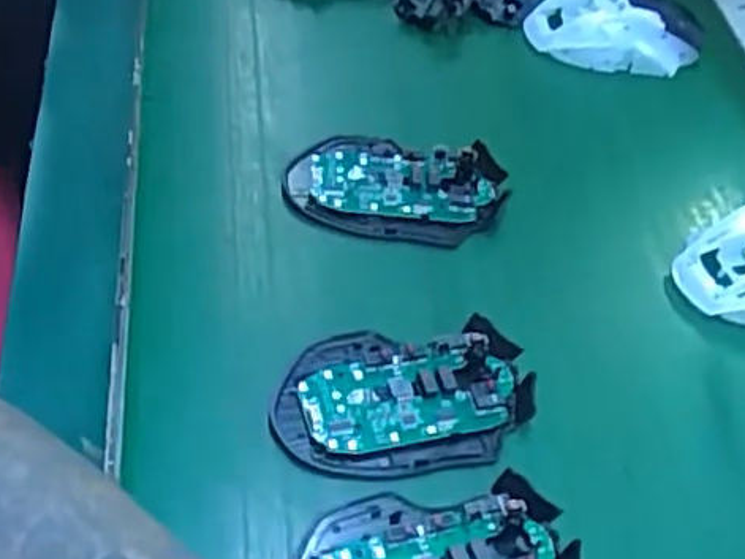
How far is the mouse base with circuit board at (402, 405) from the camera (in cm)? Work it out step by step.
Opposite edges: (268, 421), (535, 382)
Actual size ≈ 12.1 cm
Apparent size = √((535 - 268)² + (421 - 382)²) = 270 px
Focal length ≈ 930 px
Depth = focal length × actual size / apparent size = 930 × 12.1 / 270 = 41.7 cm
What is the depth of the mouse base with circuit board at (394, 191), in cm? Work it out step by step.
Opposite edges: (281, 185), (510, 194)
Actual size ≈ 12.4 cm
Apparent size = √((510 - 281)² + (194 - 185)²) = 229 px
Depth = focal length × actual size / apparent size = 930 × 12.4 / 229 = 50.4 cm
